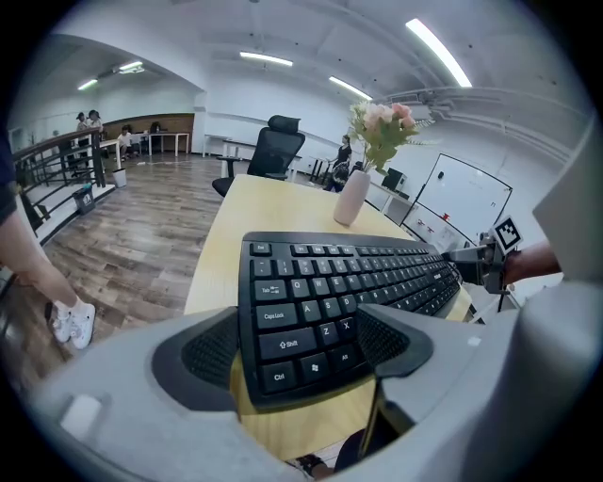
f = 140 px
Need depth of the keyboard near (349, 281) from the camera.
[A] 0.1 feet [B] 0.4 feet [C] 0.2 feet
B
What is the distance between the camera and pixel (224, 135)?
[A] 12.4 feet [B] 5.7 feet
A
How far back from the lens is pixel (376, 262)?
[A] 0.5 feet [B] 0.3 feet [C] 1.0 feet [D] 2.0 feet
A
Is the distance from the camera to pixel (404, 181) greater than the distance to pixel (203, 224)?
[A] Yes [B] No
A
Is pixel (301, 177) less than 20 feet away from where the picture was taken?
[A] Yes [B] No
A
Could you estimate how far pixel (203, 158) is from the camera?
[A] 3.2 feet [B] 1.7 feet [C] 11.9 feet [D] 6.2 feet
C
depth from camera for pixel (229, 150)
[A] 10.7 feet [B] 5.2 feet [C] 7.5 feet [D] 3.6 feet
A
